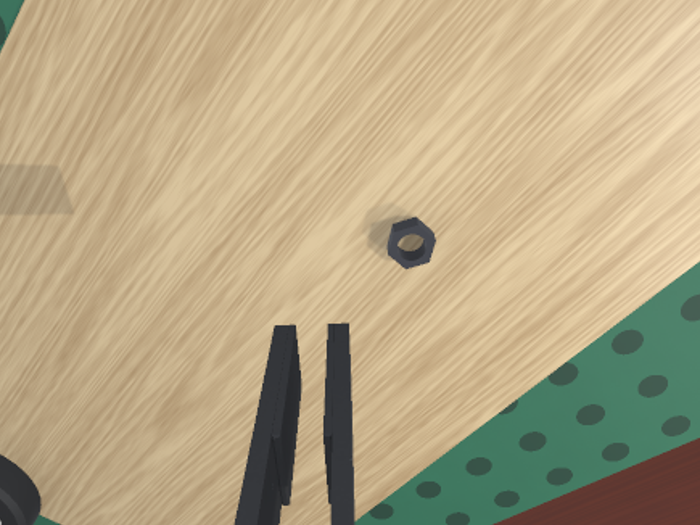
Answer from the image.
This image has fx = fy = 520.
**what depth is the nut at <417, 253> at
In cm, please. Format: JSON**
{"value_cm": 23.8}

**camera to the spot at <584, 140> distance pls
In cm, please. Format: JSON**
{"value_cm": 21.9}

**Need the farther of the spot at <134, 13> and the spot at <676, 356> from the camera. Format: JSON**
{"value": "spot at <676, 356>"}

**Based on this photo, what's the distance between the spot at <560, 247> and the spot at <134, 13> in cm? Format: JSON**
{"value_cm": 20.4}

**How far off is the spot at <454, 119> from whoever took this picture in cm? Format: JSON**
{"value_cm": 21.6}

